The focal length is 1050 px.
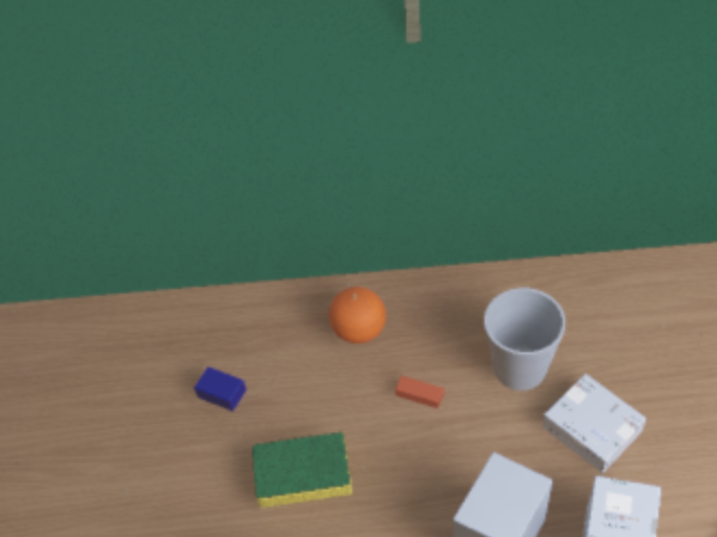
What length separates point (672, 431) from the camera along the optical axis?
112.7 cm

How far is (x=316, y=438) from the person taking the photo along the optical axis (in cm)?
112.3

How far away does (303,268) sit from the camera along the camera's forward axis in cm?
249.5

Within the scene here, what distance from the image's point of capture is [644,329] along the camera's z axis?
47.80 inches
